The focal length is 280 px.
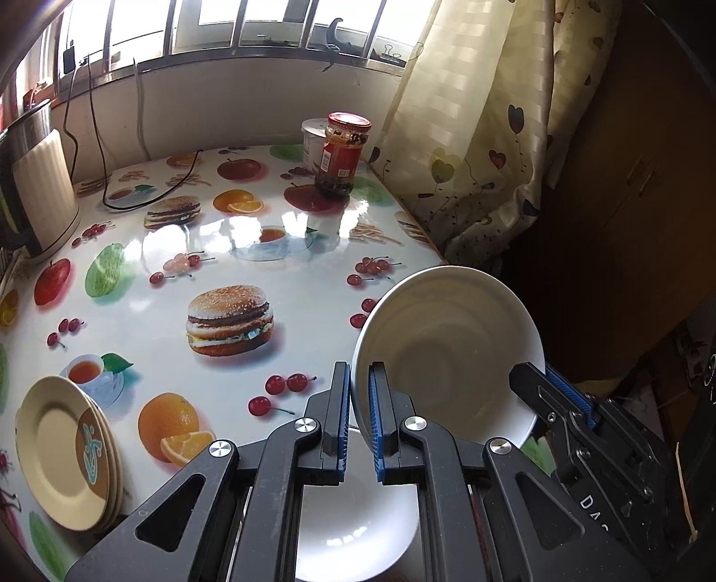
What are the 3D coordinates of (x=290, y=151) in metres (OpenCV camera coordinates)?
(-0.139, -0.315, 0.510)

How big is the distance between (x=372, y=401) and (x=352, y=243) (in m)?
0.305

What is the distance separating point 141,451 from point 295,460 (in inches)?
8.56

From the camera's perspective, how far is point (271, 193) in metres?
0.402

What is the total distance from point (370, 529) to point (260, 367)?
0.182 metres

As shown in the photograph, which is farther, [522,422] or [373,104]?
[373,104]

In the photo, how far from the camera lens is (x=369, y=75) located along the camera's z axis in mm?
463

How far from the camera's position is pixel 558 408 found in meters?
0.102

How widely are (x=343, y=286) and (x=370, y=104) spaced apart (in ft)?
1.604

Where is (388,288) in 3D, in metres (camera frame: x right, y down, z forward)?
(0.040, -0.016, 0.341)

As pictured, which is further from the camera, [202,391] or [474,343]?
[202,391]

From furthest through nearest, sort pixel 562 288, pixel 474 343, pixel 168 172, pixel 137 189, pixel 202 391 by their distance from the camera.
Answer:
pixel 562 288 > pixel 168 172 > pixel 137 189 > pixel 202 391 > pixel 474 343

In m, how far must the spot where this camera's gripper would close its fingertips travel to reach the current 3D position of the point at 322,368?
0.137

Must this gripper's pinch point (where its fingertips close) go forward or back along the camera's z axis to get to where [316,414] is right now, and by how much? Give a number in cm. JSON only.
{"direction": "back", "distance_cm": 4.5}

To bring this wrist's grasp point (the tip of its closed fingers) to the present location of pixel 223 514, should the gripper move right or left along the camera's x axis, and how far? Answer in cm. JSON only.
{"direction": "left", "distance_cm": 3.2}

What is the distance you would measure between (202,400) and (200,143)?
52.2 centimetres

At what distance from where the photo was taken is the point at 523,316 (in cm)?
13.8

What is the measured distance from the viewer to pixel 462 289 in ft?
0.481

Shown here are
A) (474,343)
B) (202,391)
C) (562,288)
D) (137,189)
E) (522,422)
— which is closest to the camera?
(522,422)

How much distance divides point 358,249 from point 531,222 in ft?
1.426

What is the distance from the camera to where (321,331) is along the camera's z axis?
284mm

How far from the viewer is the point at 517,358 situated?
0.467 ft

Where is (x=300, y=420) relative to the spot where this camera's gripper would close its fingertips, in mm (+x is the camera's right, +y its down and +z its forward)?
(-17, 3, -50)

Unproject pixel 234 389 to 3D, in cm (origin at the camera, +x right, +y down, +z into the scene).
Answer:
(-11.1, 8.1, 22.4)

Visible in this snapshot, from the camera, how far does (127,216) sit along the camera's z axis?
11.88 inches

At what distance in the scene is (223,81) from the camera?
0.362 m
